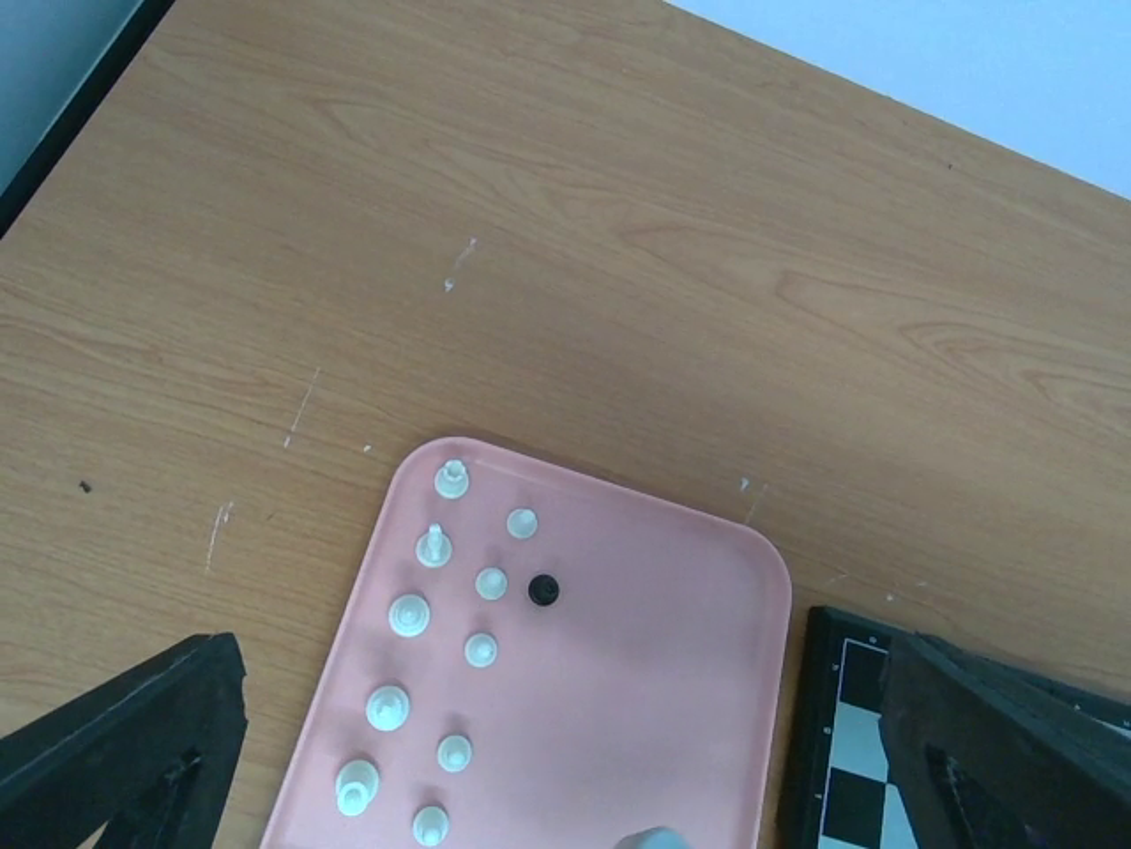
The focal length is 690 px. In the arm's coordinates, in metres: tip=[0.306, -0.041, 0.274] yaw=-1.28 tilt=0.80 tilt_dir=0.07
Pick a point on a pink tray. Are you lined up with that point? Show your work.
Pink tray: at (619, 720)
Going straight down, the gripper lands at: (446, 674)
Gap right in the image ≈ 0.087 m
Gap up in the image ≈ -0.021 m
Image right, in the arm's axes = (cos(yaw), sin(yaw)) = (cos(-1.28), sin(-1.28)) = (0.287, -0.958)
Image up, in the arm's axes = (-sin(yaw), cos(yaw)) = (0.958, 0.287)
Move = gap right × image right + gap up × image up = 0.087 × (0.287, -0.958) + (-0.021) × (0.958, 0.287) = (0.005, -0.089) m
Target = tip + move = (0.306, -0.041) + (0.005, -0.089) = (0.311, -0.130) m
Distance to move = √(0.005² + (-0.089)²) = 0.089 m
Lined up (within 0.02 m)? 0.089 ≥ 0.02, so no
